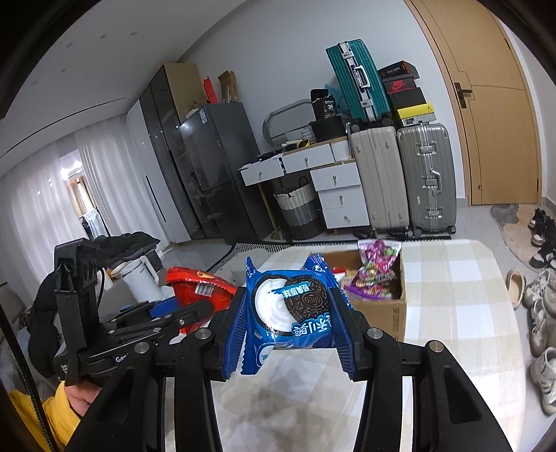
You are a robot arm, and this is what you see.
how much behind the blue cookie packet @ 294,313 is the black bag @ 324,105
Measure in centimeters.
Approximately 110 centimetres
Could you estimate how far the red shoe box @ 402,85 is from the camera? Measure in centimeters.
Approximately 97 centimetres
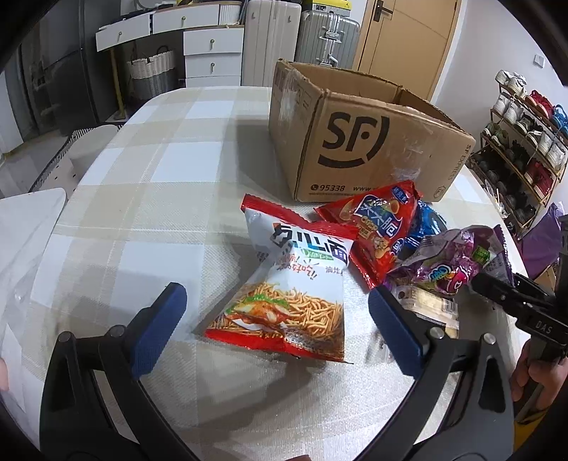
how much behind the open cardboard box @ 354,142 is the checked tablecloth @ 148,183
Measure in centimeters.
Approximately 4 centimetres
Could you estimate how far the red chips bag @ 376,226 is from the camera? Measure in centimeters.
Approximately 16 centimetres
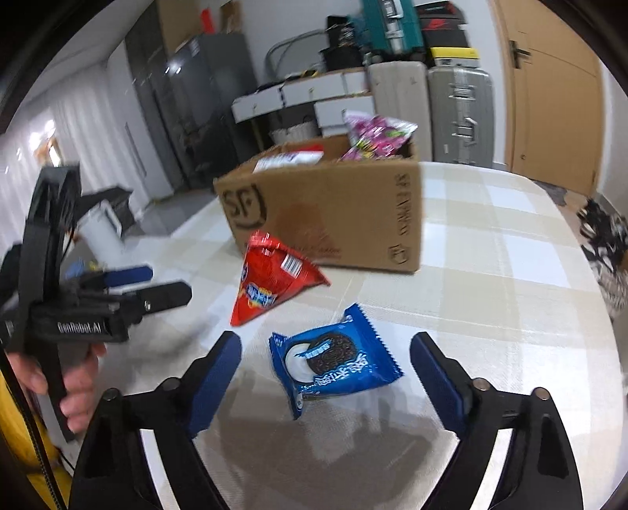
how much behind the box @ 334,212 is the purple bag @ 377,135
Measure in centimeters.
Approximately 5 centimetres
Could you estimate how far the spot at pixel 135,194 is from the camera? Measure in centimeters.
Approximately 230 centimetres
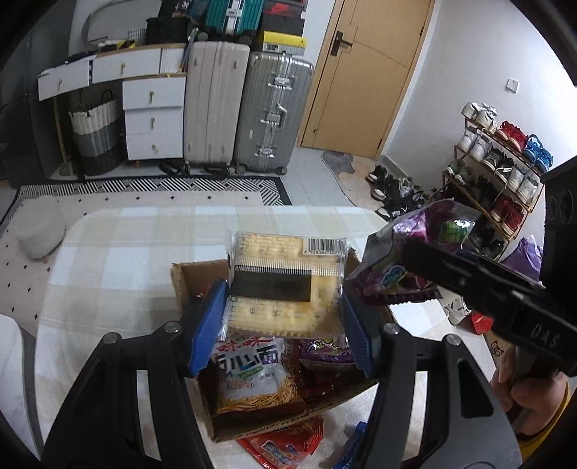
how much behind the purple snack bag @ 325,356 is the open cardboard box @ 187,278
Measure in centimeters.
Approximately 3 centimetres
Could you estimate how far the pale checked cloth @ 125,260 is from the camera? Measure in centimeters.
Approximately 28 centimetres
